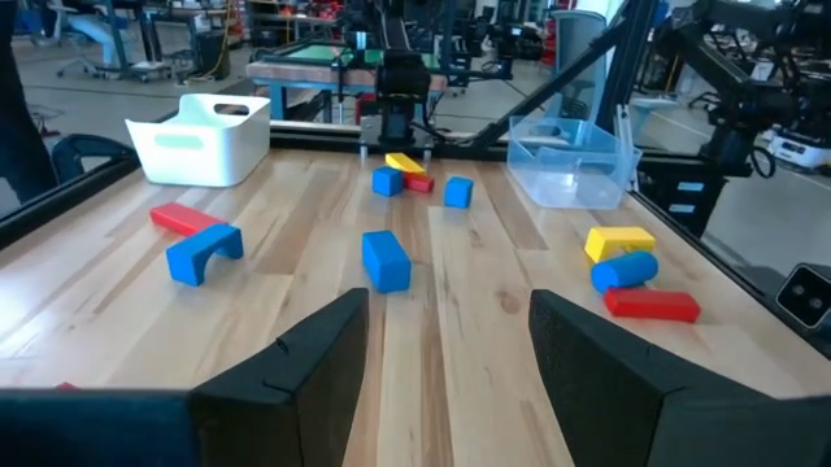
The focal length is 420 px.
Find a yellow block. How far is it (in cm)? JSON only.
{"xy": [610, 239], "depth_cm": 44.1}
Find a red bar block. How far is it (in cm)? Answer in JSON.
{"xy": [417, 182], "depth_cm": 59.2}
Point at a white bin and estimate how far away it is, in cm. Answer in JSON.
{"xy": [203, 148], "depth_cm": 52.4}
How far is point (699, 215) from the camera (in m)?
0.784
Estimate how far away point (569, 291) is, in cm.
40.3
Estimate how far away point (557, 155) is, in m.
0.543
